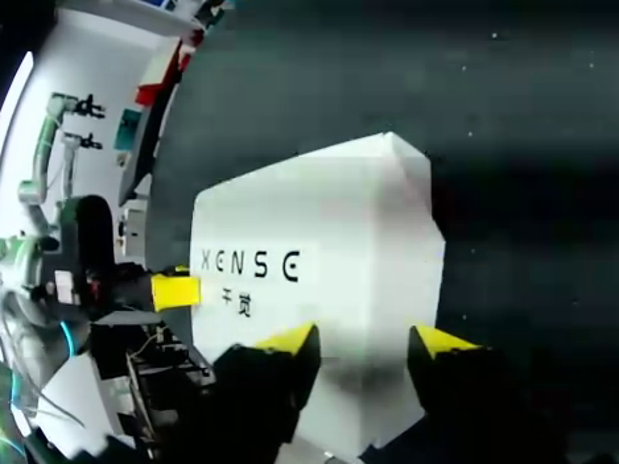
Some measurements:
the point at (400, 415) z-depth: 0.113 m.
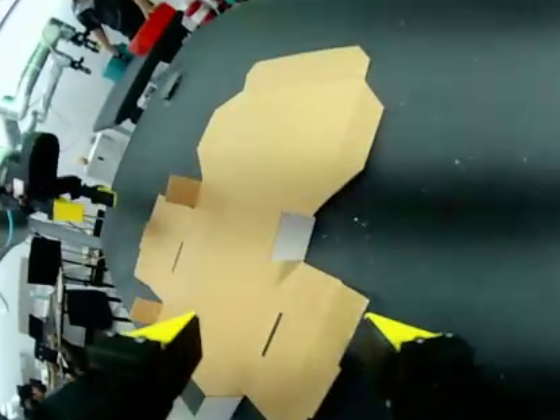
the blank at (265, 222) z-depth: 0.273 m.
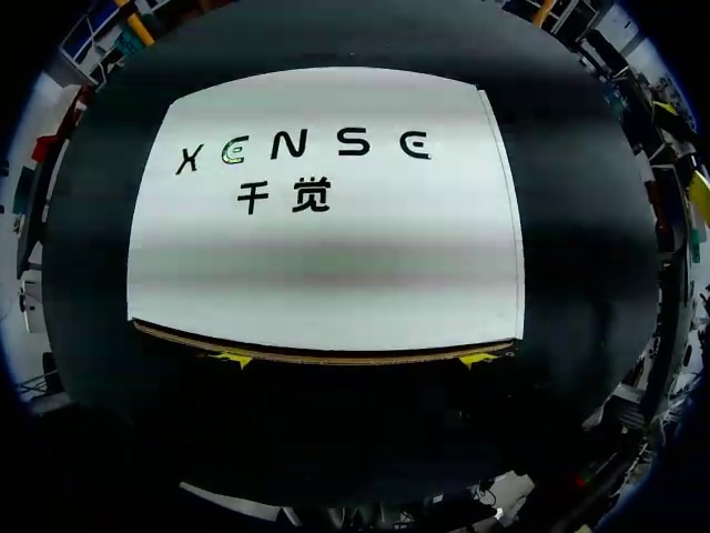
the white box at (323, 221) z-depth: 0.081 m.
